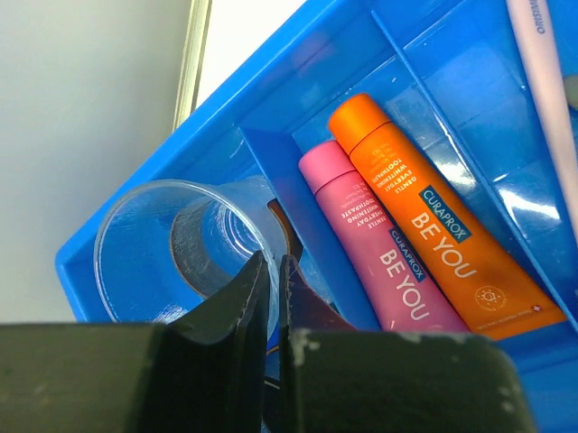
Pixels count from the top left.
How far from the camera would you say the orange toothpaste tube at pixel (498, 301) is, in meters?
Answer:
It's roughly 0.177 meters from the lens.
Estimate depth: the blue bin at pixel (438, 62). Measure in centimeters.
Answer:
Estimated at 18.7 centimeters.
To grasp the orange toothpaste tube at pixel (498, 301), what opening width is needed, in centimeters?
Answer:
roughly 3.2 centimeters
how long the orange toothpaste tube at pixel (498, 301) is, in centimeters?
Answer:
14.8 centimeters.
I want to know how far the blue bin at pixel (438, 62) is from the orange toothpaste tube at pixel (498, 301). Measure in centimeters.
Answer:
Just about 12.8 centimeters.
